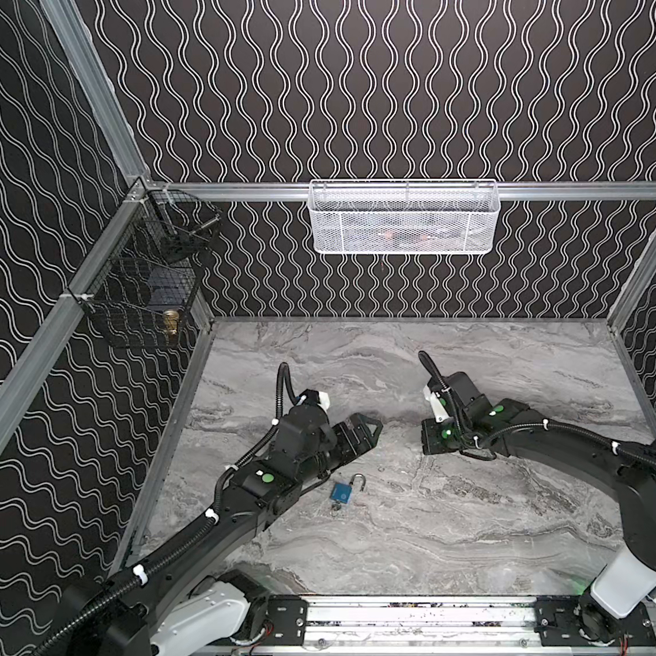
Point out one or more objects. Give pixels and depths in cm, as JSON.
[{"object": "blue padlock", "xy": [341, 493], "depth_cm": 90.2}, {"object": "brass padlock in basket", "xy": [171, 316], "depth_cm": 82.2}, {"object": "black wire basket", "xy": [142, 293], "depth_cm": 94.5}, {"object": "white wire basket", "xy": [459, 221], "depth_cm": 95.8}, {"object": "aluminium base rail", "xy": [298, 624], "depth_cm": 75.2}]
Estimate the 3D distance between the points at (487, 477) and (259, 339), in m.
0.696
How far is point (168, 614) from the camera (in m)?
0.459
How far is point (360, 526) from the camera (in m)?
0.866
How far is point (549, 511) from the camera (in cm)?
88.8
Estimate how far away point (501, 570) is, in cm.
81.7
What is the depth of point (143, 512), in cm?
93.0
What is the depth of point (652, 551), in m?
0.479
